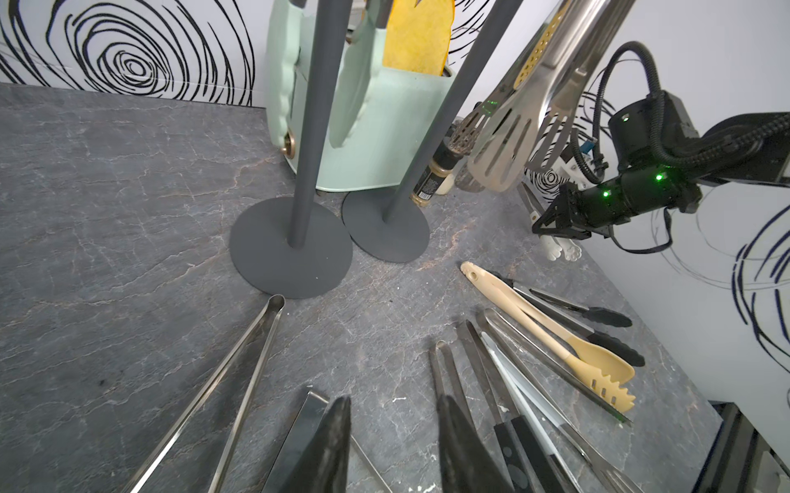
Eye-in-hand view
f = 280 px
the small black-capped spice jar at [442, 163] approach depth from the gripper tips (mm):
349
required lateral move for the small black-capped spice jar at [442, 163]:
right
